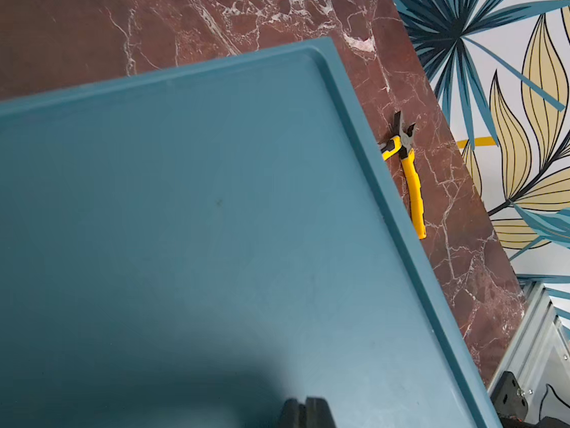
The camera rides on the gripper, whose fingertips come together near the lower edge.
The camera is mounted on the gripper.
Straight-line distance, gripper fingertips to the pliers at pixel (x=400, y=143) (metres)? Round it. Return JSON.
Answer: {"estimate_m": 0.44}
